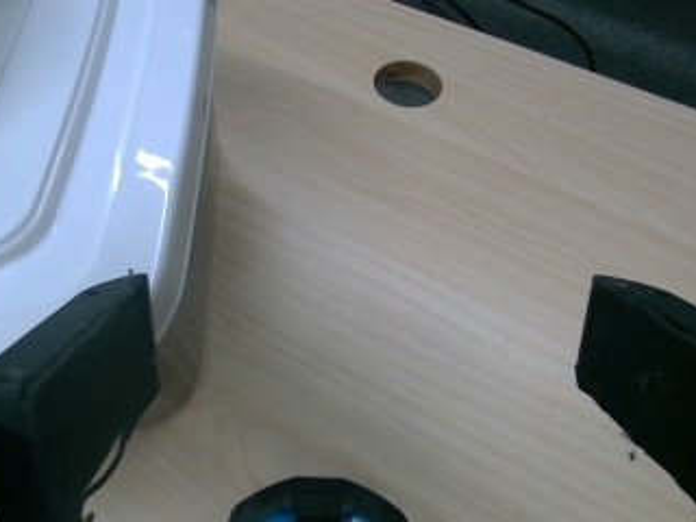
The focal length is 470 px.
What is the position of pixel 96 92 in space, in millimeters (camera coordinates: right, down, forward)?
(-81, -54, 147)

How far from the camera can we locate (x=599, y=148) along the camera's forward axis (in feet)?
1.059

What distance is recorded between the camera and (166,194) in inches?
4.95

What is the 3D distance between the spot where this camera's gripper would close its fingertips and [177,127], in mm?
75

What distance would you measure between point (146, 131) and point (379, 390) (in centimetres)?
16.1

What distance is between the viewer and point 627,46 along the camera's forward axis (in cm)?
135.9

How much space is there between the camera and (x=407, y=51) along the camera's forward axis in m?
0.363

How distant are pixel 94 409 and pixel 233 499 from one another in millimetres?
166

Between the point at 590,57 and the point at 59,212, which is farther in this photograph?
the point at 590,57

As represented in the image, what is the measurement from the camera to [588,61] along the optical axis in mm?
1318

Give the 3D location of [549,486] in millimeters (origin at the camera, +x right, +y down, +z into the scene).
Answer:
(91, 103, 219)

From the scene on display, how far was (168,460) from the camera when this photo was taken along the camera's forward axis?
0.213 metres

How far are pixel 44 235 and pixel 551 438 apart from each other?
0.227 m

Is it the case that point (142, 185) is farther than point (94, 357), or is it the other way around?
point (142, 185)

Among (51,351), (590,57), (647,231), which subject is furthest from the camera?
(590,57)

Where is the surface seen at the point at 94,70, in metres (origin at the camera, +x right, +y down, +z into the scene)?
(-0.083, -0.063, 0.151)

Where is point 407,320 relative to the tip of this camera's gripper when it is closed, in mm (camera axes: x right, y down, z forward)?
(28, 25, 142)

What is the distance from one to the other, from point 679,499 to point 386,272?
0.559ft

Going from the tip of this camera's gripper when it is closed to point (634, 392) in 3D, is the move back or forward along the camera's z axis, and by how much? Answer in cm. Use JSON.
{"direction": "back", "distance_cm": 3.4}

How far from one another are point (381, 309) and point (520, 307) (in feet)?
0.250

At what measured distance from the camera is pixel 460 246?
279mm

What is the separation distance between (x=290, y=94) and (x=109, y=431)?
30.1 centimetres

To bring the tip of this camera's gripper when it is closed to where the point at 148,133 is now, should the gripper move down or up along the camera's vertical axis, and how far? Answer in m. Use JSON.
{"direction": "up", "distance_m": 0.044}

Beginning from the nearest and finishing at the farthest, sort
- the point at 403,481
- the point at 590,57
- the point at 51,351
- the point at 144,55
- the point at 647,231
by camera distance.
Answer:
1. the point at 51,351
2. the point at 144,55
3. the point at 403,481
4. the point at 647,231
5. the point at 590,57

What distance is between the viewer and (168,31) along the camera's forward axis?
0.158 meters

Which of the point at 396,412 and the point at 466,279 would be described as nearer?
the point at 396,412

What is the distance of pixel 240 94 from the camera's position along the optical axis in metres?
0.331
